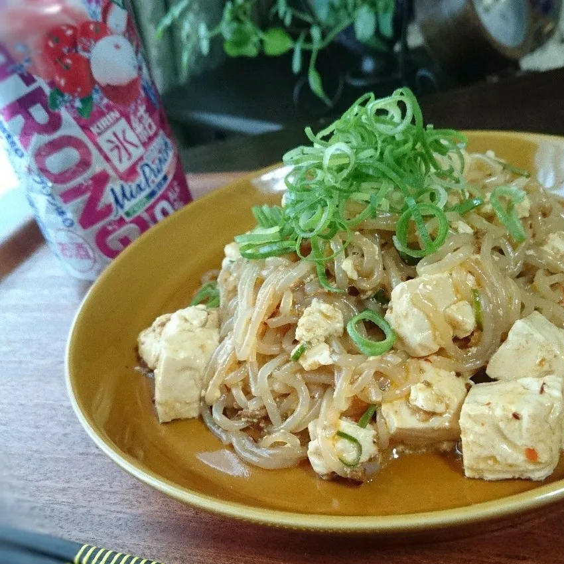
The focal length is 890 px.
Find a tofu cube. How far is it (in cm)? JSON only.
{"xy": [515, 428], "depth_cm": 26.7}
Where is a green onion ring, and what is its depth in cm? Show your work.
Location: (367, 342)
Edges: (352, 318), (389, 350)
Size in pixels = √((389 − 352)² + (350 − 318)²) = 49 px
Real size ≈ 1.6 cm
Depth = focal length × real size / size in pixels = 890 × 1.6 / 49 = 29.1 cm
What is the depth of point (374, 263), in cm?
30.9
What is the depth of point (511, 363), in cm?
28.8
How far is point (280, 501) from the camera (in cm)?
28.0
